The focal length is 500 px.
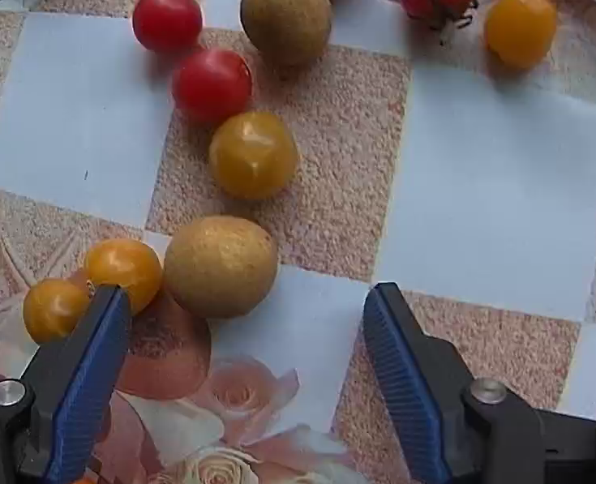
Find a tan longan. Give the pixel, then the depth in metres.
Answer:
(222, 267), 0.115 metres

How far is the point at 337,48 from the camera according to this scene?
135 mm

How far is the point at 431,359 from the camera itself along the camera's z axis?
86mm

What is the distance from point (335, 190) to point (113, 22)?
8.9 cm

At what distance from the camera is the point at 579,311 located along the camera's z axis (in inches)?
5.09

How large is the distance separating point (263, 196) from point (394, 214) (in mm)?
36

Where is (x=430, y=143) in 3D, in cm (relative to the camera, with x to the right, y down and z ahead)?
(3.7, -2.6, 13.3)

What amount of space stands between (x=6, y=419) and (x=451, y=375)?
73mm

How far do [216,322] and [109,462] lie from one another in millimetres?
62

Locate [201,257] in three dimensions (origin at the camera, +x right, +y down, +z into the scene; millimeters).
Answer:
(-23, 4, 116)

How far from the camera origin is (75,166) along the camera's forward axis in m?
0.142

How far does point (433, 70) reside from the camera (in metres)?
0.132

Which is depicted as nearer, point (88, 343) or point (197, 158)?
point (88, 343)

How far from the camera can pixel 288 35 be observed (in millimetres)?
117

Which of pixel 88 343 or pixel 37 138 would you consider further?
pixel 37 138

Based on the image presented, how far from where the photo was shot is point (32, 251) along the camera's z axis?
0.144m

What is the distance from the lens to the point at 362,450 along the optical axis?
0.444ft

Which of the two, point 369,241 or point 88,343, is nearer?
point 88,343
